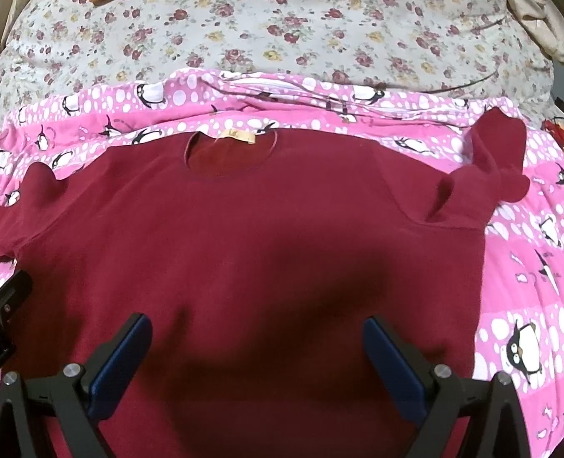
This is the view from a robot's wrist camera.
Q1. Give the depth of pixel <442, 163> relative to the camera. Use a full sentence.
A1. In camera coordinates, pixel <442, 163> has a depth of 10.5 in.

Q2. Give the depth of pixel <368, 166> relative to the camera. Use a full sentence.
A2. In camera coordinates, pixel <368, 166> has a depth of 9.2 in.

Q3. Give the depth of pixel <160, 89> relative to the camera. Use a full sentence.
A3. In camera coordinates, pixel <160, 89> has a depth of 11.9 in.

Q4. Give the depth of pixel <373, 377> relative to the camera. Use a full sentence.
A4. In camera coordinates, pixel <373, 377> has a depth of 4.3 in.

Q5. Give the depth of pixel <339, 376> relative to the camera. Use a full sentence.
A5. In camera coordinates, pixel <339, 376> has a depth of 4.4 in.

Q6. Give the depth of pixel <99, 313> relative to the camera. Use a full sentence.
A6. In camera coordinates, pixel <99, 313> has a depth of 5.2 in.

